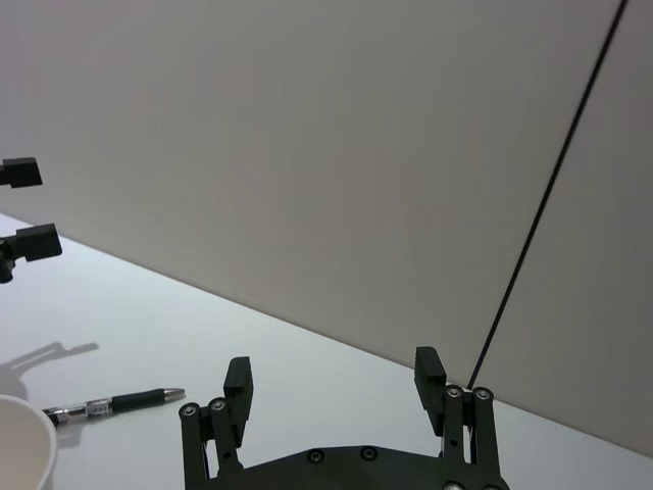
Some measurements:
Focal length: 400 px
can see the black pen: true
camera range to the point at (442, 282) (inches): 14.5
distance the point at (581, 85) to the point at (132, 385) (inches): 16.5
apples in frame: false
